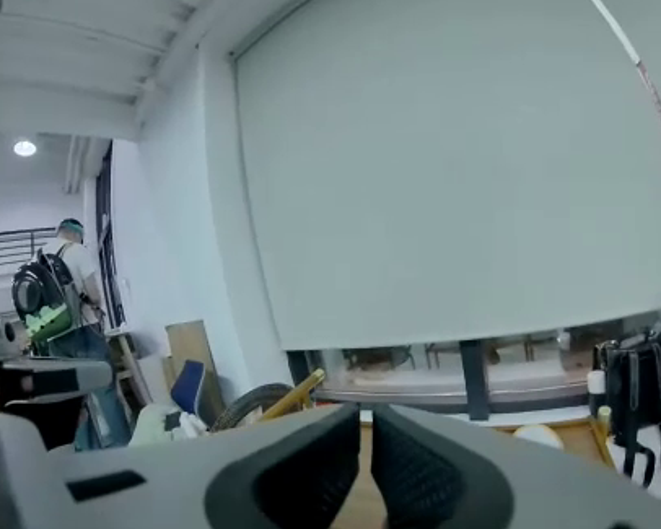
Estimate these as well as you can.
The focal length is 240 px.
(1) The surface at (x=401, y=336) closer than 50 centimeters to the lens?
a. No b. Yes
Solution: a
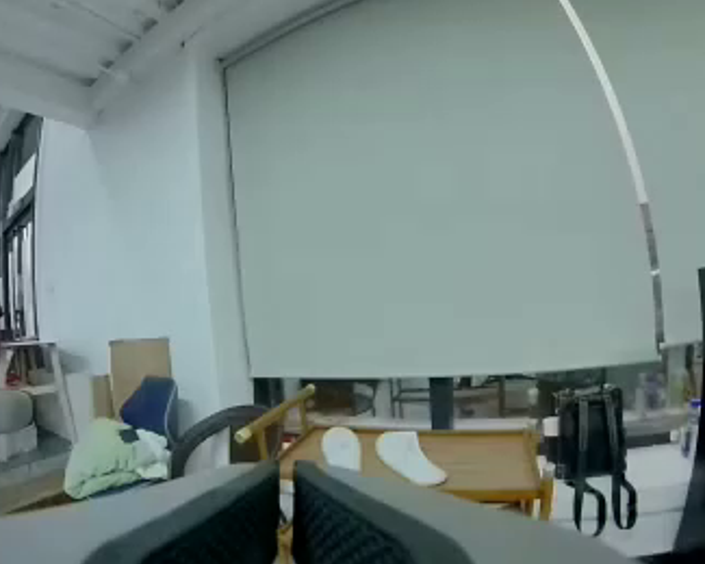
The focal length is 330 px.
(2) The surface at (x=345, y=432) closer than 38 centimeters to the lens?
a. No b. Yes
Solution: a
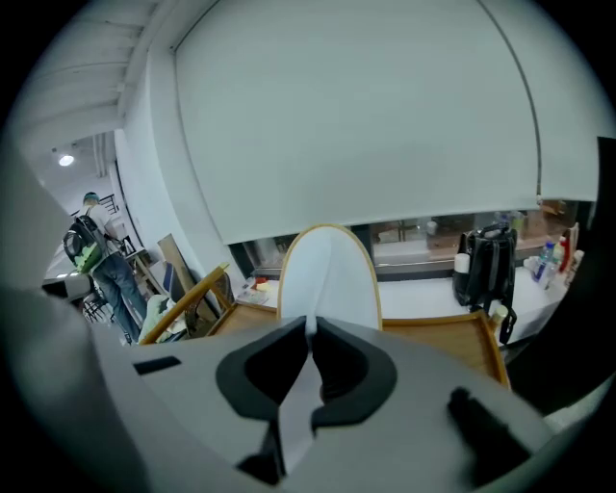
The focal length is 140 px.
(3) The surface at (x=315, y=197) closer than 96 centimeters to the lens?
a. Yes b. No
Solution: a
